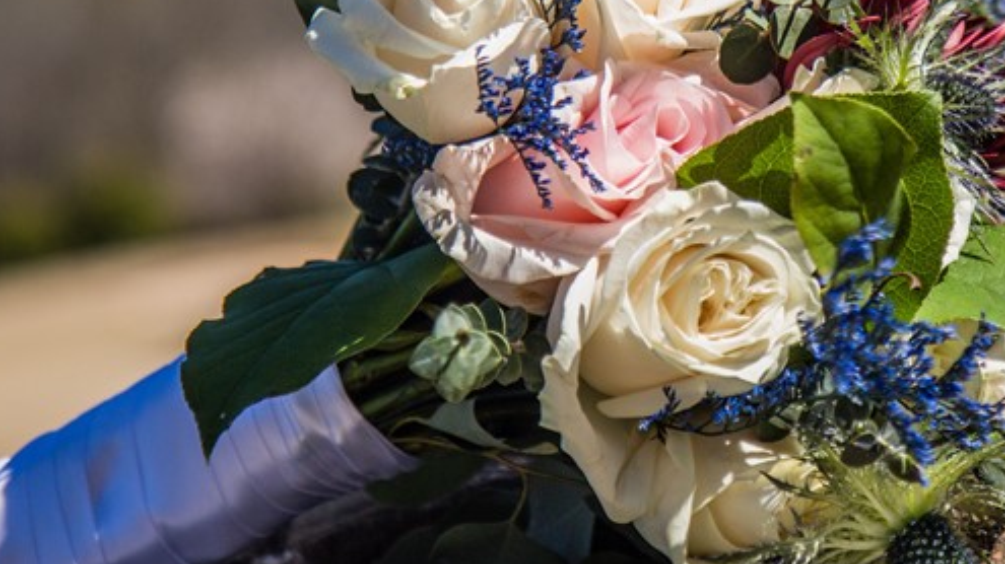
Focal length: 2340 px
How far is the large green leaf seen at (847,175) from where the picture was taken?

Roughly 492 mm.

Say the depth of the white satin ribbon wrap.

Roughly 556 mm.

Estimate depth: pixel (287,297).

Roughly 509 mm.

